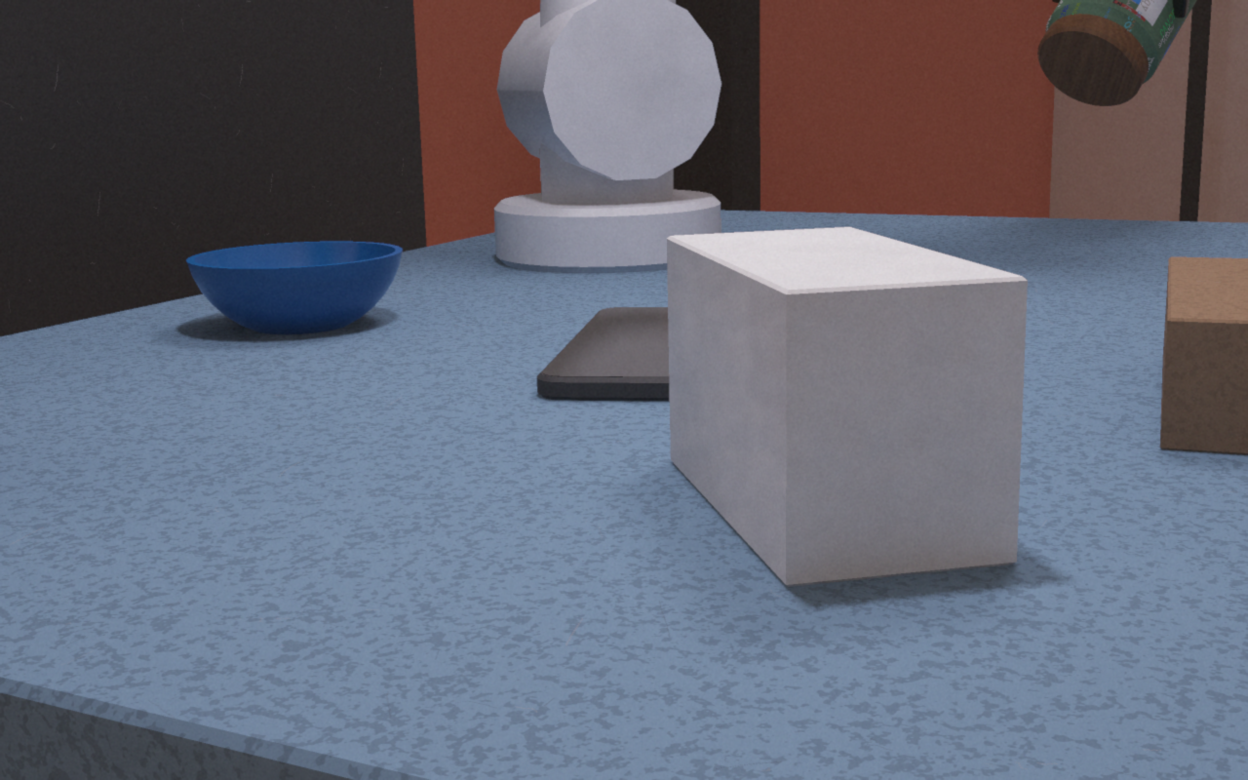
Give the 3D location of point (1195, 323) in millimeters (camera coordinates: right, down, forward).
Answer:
(157, -18, 391)

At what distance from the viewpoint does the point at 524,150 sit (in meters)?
3.230

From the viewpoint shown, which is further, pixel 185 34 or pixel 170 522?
pixel 185 34

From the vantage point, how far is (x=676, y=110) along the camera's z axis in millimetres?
773

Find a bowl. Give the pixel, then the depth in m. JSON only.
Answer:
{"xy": [297, 288], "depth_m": 0.587}

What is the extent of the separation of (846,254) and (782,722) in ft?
0.443

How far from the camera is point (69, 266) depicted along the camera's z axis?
893mm

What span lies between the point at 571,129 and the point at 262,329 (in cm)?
22.5

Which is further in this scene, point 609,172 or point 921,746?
point 609,172

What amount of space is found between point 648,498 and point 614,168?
42.7 centimetres

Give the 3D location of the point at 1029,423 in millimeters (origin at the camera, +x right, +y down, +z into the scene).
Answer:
(123, 10, 435)

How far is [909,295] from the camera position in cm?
29.5

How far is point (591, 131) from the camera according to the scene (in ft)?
2.497

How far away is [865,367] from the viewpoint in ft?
0.971

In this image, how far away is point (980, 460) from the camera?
30.6 centimetres

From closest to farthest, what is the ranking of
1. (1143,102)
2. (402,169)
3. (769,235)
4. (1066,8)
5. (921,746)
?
(921,746) < (769,235) < (1066,8) < (402,169) < (1143,102)

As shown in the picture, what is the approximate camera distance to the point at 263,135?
104.3 cm

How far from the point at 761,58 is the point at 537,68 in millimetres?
2888
